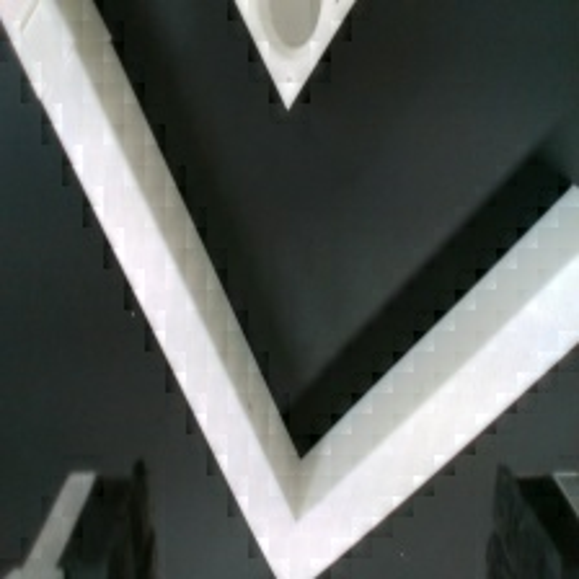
Nearer to camera: the spot at pixel <6, 373>, or the rail at <169, 272>?
the rail at <169, 272>
Would you say the spot at pixel <140, 166> or the spot at pixel <109, 368> is farther from the camera?
the spot at pixel <109, 368>
How much distance separates the camera from the spot at pixel <264, 65>?
18.5 cm
the camera and the spot at pixel <404, 27> more than 31 cm apart? (yes/no)
no
The spot at pixel <153, 174> is how far from the camera?
18.4 cm
Are the camera and the spot at pixel <45, 205> separated by more than 9 cm? (yes/no)
yes
Please give distance of the rail at <169, 272> from the spot at pixel <45, 205>.
8.0 cm
